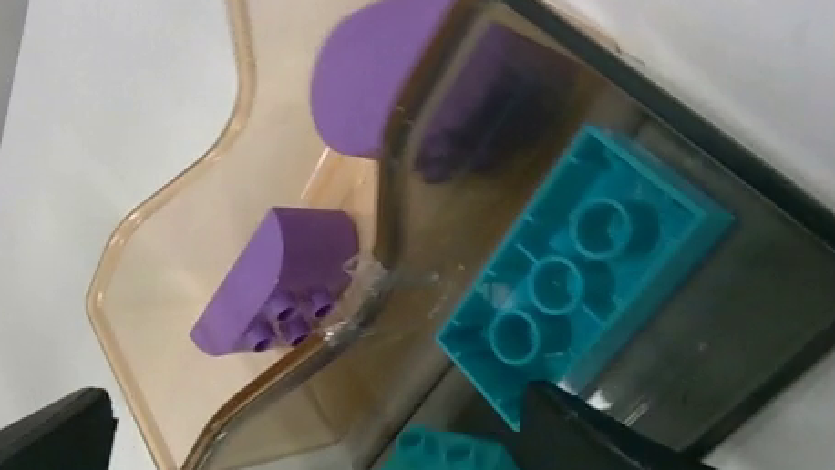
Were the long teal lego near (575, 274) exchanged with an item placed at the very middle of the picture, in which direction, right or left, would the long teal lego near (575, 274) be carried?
Left.
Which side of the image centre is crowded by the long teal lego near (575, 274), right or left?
Right.
